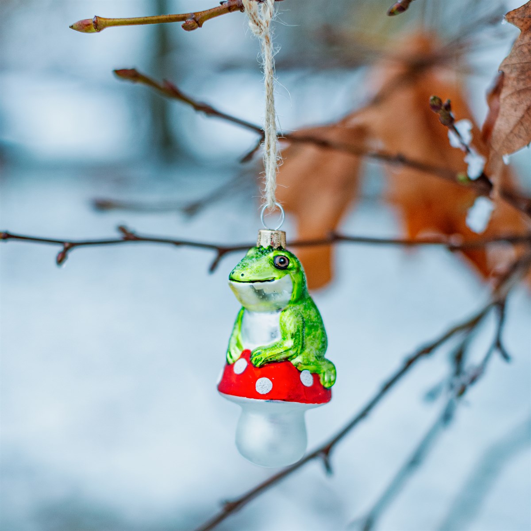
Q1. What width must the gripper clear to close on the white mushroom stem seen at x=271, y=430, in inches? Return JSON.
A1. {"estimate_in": 0.9}

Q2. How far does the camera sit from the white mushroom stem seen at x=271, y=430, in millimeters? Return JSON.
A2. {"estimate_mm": 279}

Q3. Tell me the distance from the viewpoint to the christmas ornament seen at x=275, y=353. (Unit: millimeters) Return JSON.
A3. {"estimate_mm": 277}

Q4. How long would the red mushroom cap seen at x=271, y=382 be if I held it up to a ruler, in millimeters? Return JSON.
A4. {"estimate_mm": 36}

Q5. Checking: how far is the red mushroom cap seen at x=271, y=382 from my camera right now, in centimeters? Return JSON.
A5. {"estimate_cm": 27.4}

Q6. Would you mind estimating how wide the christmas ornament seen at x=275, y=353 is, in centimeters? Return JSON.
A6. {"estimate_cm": 3.2}

